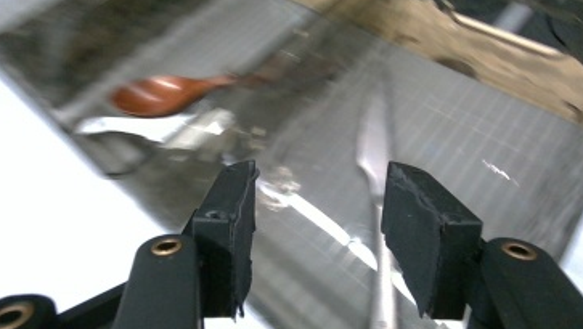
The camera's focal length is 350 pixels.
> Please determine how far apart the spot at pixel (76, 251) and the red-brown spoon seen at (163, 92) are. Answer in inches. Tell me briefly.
roughly 5.1 in
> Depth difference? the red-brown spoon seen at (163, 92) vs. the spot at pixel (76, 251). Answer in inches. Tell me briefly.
1.8 in farther.
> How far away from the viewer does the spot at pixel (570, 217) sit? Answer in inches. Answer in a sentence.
That's 5.9 in.
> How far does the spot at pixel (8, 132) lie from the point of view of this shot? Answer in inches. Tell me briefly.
Roughly 11.5 in from the viewpoint.
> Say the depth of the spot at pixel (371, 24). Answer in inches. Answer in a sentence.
That's 10.9 in.
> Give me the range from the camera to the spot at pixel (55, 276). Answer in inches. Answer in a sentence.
Its depth is about 8.7 in.
